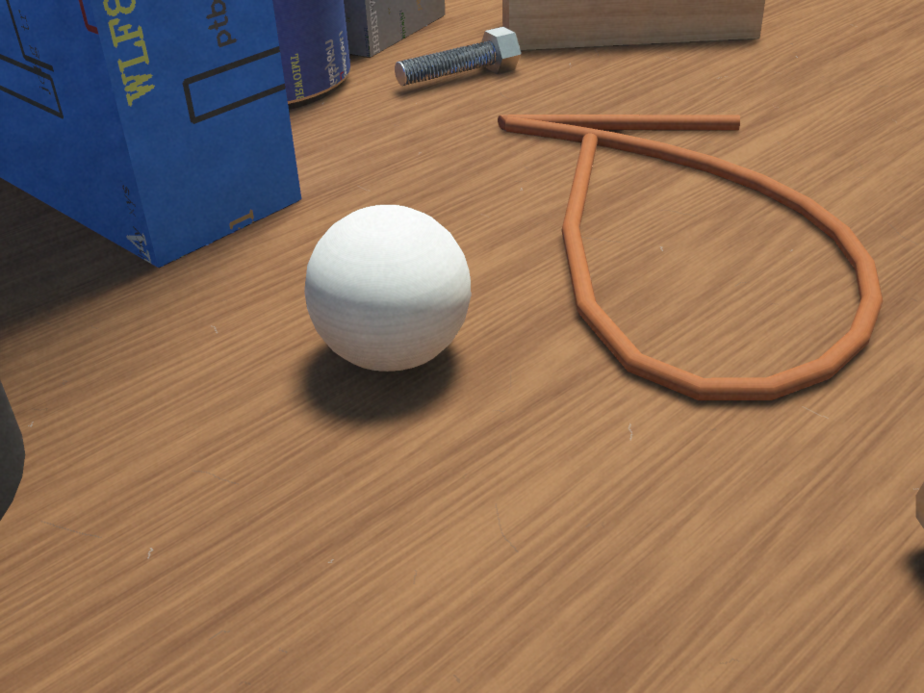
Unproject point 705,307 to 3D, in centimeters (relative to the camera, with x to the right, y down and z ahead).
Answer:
(6.5, -1.0, 25.8)

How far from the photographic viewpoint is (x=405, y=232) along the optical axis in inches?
8.62

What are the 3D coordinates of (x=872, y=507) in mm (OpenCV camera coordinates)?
(83, 33, 197)

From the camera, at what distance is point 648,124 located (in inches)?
13.74

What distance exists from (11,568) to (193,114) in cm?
13.7

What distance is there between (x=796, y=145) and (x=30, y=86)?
248 millimetres

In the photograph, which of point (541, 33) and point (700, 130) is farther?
point (541, 33)

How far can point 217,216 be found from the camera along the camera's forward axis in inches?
11.53

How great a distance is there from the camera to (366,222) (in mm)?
221

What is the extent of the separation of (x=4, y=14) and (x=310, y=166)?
0.104m

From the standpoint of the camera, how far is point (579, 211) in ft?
0.967

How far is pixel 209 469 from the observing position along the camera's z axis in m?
0.214

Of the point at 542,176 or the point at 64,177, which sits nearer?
the point at 64,177

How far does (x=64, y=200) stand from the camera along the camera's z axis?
1.012 ft

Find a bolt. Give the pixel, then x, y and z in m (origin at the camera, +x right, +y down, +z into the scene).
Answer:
(466, 59), at (0.002, -0.116, 0.392)

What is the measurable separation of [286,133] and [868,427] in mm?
188

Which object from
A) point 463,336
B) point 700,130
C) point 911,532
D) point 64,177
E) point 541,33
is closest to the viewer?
point 911,532

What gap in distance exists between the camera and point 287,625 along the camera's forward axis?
0.179 metres
